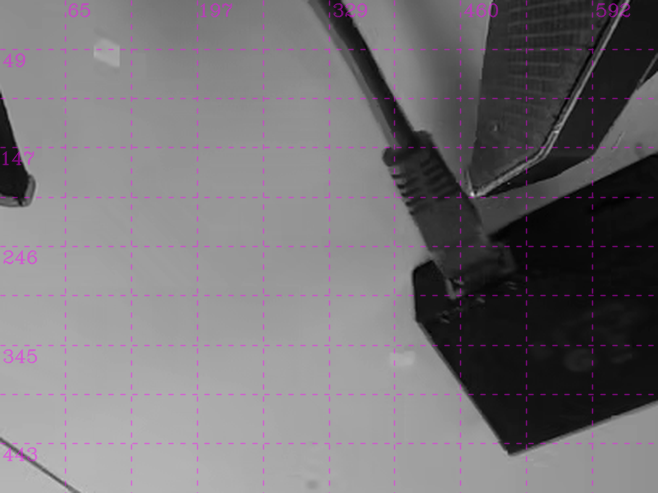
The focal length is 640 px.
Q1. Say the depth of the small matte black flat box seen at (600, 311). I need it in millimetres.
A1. approximately 133mm

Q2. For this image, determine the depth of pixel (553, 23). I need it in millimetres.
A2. approximately 67mm

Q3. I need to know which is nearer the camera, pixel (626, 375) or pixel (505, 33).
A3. pixel (505, 33)

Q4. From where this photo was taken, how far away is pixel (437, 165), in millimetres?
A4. approximately 120mm

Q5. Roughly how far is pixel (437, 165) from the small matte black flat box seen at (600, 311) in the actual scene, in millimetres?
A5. approximately 47mm

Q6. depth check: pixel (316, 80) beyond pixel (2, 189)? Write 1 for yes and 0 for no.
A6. 1

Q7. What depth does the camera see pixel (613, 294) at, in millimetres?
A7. approximately 131mm

